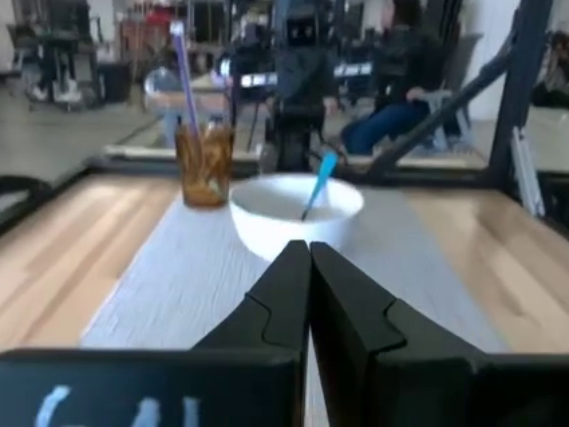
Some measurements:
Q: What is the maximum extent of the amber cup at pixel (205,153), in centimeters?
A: 12.3 centimeters, roughly.
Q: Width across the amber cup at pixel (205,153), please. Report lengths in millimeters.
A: Maybe 76 millimeters.
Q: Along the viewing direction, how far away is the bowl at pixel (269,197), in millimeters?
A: Around 562 millimeters.
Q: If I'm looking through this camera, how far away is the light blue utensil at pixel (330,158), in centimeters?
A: It's roughly 57.5 centimeters from the lens.
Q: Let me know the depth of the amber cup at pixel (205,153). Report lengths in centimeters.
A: 63.7 centimeters or so.
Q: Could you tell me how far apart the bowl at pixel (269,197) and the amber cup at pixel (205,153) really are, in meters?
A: My estimate is 0.137 meters.
